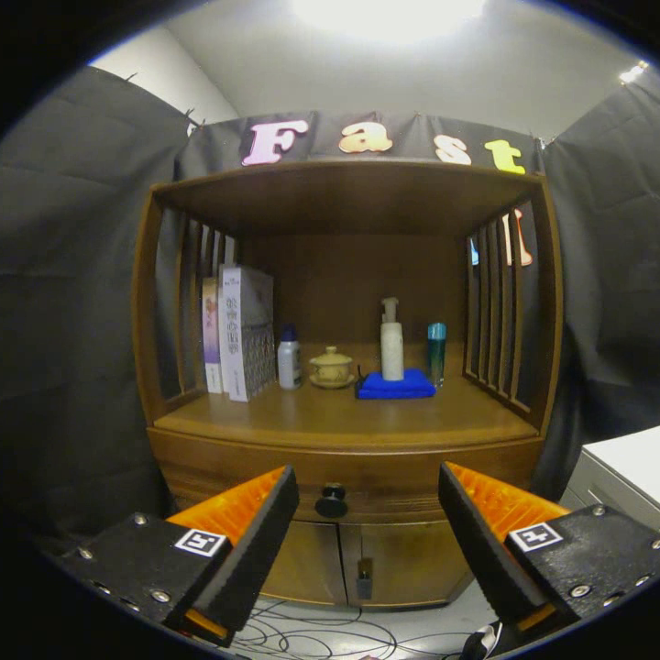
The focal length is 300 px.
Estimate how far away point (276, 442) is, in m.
0.331
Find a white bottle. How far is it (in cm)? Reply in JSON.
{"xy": [389, 331], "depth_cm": 57.7}
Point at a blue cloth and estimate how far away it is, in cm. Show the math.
Pixel: (413, 388)
Edges: (362, 385), (430, 383)
Apparent size = √((430 - 362)² + (385 - 383)²) = 68 px
Real size ≈ 11.9 cm
Distance from the camera = focal length × real size / apparent size = 300 × 11.9 / 68 = 52.5 cm
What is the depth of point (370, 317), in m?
0.655
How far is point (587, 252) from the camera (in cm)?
84.8
